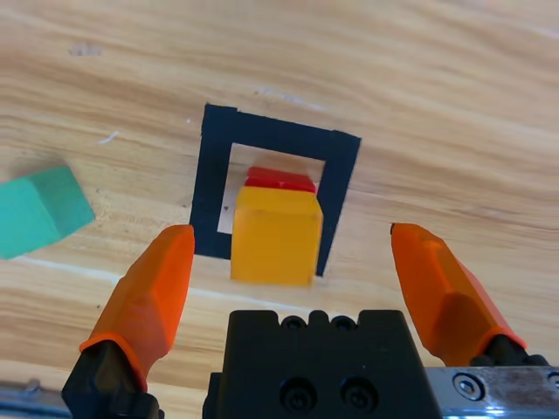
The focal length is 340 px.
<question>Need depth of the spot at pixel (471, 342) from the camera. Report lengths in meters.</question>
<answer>0.095</answer>
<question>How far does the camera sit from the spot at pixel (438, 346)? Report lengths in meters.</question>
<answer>0.109</answer>
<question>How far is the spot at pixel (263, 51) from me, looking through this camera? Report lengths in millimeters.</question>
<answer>207</answer>
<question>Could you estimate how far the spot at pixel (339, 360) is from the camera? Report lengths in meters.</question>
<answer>0.070</answer>
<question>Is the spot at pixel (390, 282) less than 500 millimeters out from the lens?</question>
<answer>yep</answer>
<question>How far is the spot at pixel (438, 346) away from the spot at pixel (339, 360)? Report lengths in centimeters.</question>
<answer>5.6</answer>
